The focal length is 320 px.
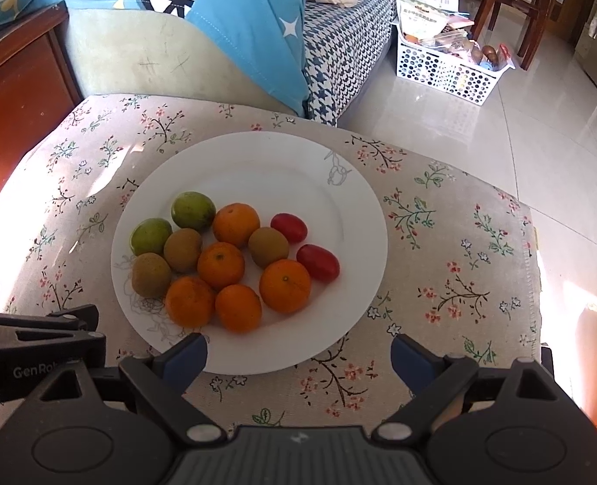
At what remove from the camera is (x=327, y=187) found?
25.4 centimetres

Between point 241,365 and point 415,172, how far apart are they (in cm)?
22.1

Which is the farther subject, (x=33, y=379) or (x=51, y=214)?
(x=51, y=214)

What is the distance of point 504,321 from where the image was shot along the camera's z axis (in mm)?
209

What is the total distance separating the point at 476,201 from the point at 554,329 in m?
0.551

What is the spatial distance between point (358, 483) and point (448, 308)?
7.87 inches

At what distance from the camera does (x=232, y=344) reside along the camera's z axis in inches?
7.41

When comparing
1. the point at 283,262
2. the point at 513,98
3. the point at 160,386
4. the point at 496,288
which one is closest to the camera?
the point at 160,386

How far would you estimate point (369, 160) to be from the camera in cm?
28.3

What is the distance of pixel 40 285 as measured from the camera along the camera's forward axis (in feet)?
0.703

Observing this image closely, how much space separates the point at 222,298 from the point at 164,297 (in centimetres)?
4.9

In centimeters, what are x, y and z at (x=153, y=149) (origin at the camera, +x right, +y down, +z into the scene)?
(-14.4, -9.5, 29.0)

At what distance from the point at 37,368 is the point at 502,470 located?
13.1 cm

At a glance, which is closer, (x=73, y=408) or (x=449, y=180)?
(x=73, y=408)

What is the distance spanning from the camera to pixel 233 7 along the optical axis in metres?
0.226

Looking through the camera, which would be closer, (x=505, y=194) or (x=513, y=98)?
(x=505, y=194)

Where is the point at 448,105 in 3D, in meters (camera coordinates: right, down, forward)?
(0.519, -0.486, 0.972)

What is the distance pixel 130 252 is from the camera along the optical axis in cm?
21.8

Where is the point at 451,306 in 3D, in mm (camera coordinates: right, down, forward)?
(113, 46, 215)

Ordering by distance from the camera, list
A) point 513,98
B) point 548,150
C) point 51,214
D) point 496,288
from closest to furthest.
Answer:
point 496,288 → point 51,214 → point 548,150 → point 513,98

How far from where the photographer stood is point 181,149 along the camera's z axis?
288 mm

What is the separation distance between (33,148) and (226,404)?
0.399m

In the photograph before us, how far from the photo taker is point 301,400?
18.1 cm
